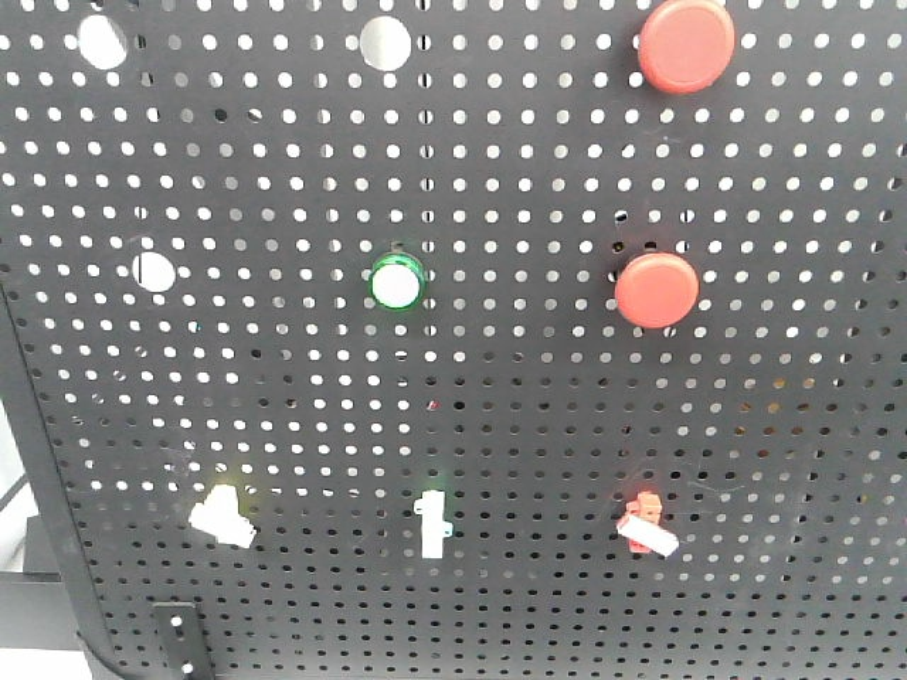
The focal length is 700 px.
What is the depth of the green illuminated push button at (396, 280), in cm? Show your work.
Opposite edges: (369, 280), (424, 280)
True size ≈ 2.8 cm
Size in pixels = 424 − 369 = 55 px
Distance from the camera = focal length × true size / size in pixels = 700 × 2.8 / 55 = 35.6 cm
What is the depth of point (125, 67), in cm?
31.8
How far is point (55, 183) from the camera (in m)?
0.344
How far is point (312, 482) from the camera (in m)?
0.418
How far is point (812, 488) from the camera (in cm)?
41.4
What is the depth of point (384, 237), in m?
0.349
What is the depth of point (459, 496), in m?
0.419
